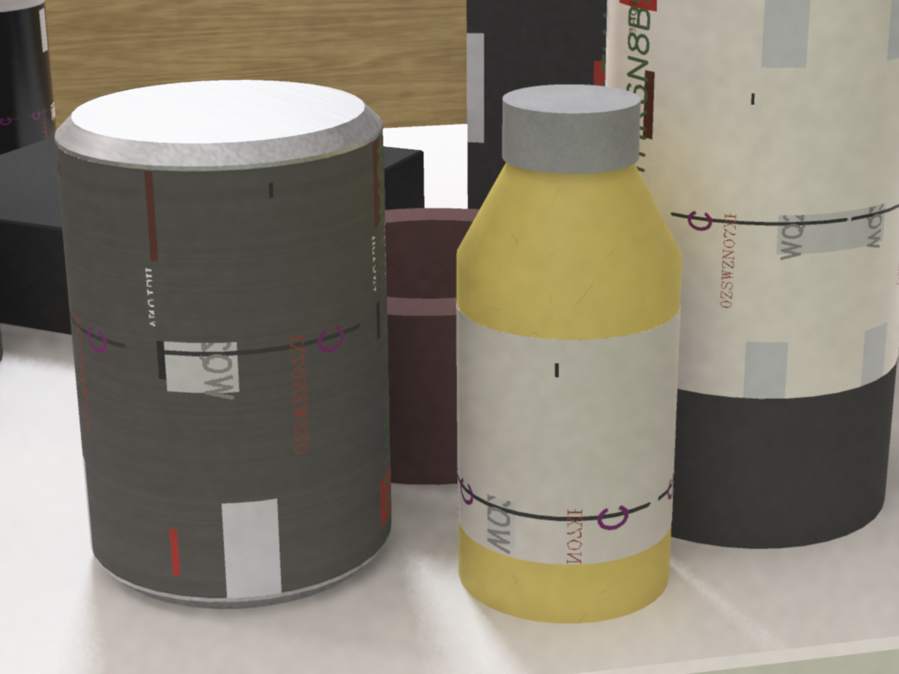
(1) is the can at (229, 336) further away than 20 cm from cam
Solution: Yes.
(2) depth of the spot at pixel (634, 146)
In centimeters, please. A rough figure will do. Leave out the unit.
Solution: 37
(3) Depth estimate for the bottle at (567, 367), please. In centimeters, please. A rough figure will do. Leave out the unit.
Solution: 36
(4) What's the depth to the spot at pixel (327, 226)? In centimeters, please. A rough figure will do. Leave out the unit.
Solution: 37
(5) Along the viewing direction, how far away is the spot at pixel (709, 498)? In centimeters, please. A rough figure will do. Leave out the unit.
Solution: 42
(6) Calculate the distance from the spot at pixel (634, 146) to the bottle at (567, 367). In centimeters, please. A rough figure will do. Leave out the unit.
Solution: 5
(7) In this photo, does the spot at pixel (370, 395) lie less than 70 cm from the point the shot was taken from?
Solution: Yes.
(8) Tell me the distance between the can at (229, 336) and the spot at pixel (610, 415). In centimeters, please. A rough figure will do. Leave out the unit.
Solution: 8
